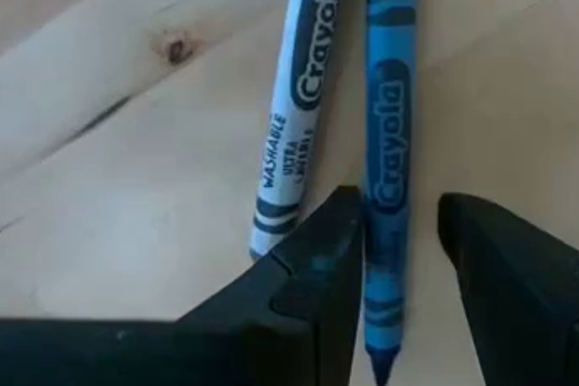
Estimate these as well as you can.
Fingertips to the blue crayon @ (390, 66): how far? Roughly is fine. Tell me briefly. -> Measured from the fingertips, the blue crayon @ (390, 66) is 3 cm away.
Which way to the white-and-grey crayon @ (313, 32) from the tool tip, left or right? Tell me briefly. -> The side of the gripper that the white-and-grey crayon @ (313, 32) is on is the left.
